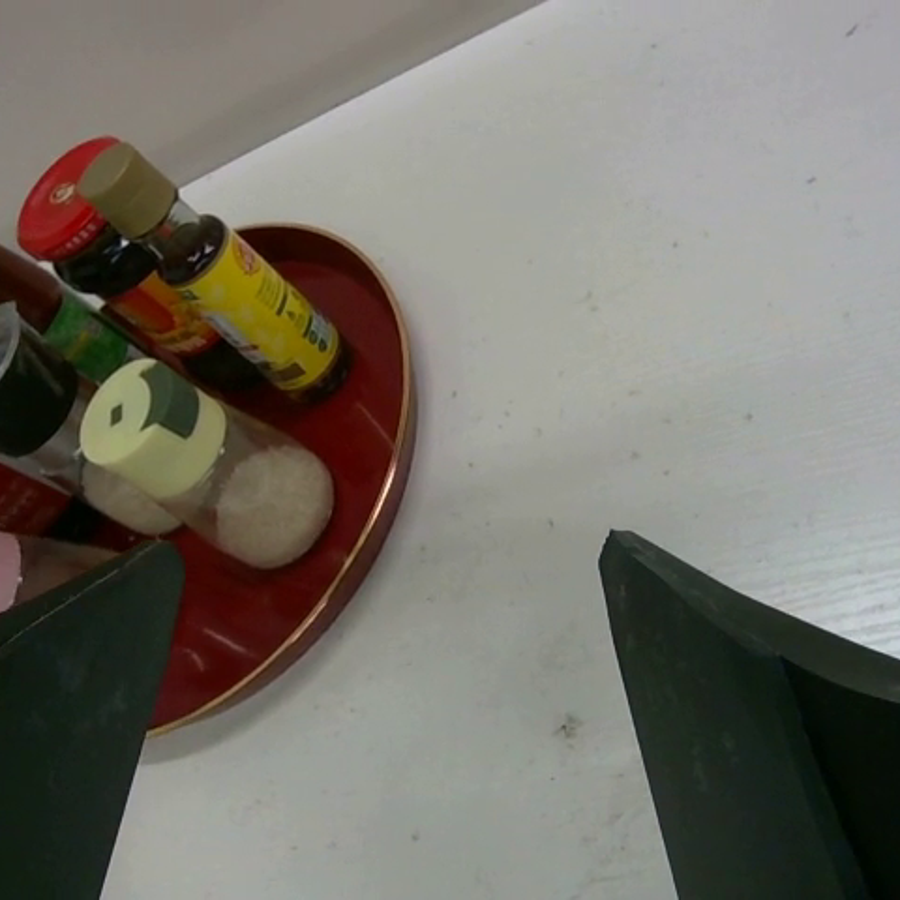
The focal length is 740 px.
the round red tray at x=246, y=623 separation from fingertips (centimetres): 21.8
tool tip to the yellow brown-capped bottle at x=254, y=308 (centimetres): 21.2
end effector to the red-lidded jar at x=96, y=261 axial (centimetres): 19.5
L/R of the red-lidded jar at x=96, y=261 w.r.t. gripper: left
